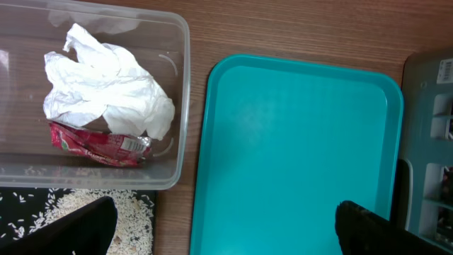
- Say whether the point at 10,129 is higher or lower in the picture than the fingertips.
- higher
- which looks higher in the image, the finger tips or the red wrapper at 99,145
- the red wrapper at 99,145
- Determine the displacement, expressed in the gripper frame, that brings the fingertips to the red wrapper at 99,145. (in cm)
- 16.9 cm to the left, 8.2 cm down and 19.1 cm forward
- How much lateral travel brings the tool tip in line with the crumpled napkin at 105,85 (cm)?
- 15.8 cm to the left
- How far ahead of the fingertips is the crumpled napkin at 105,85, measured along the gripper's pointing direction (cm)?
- 22.1 cm
